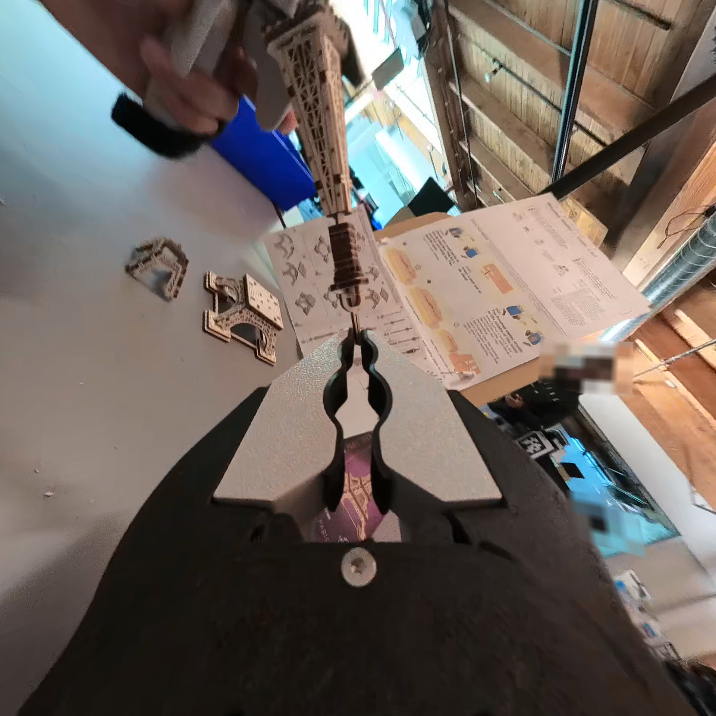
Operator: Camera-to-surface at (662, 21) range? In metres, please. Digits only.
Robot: 2.32
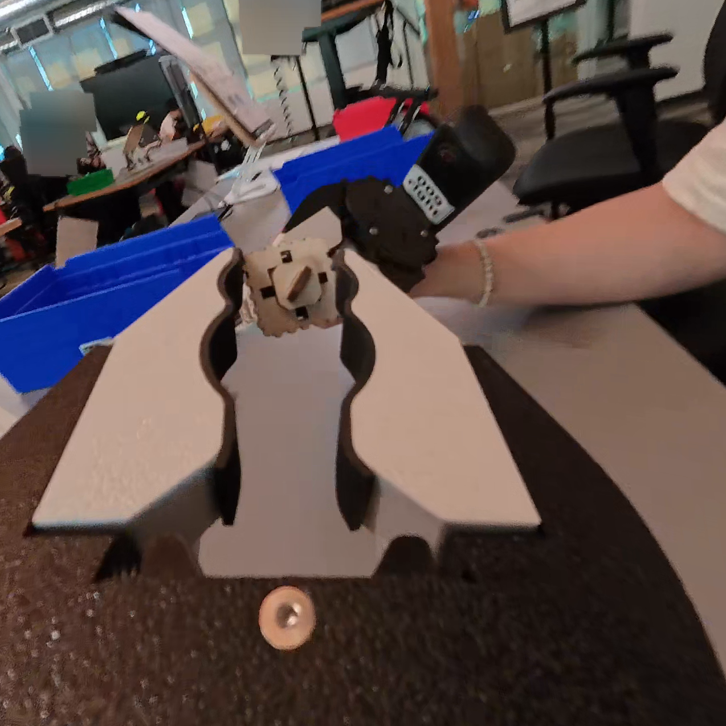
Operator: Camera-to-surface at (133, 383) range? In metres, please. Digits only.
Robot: 0.08
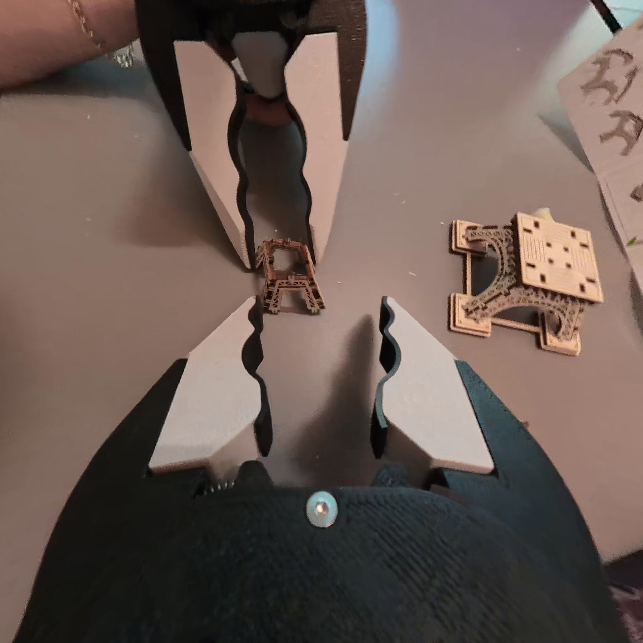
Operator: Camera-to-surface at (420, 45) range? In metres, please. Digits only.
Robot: 0.27
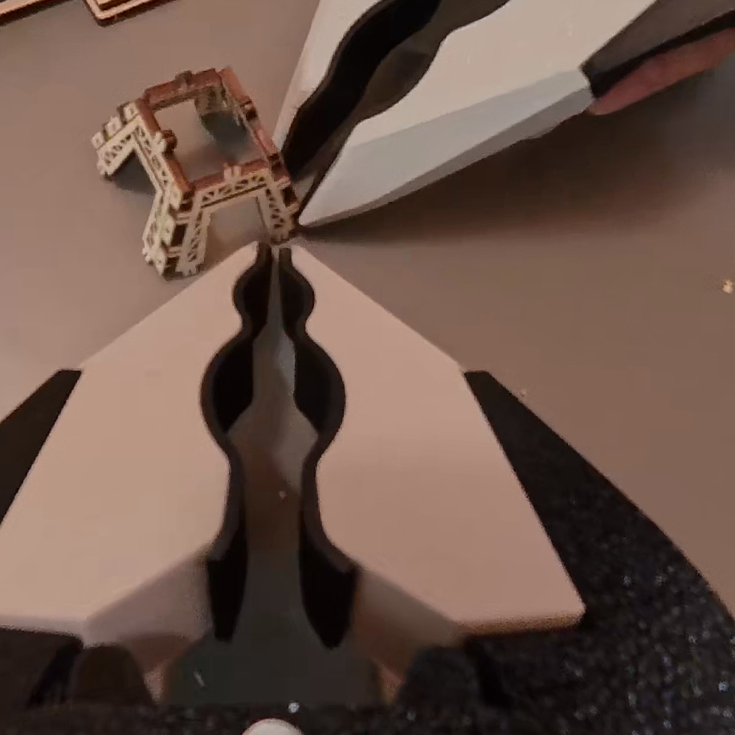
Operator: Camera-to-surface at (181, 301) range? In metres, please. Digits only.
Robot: 0.11
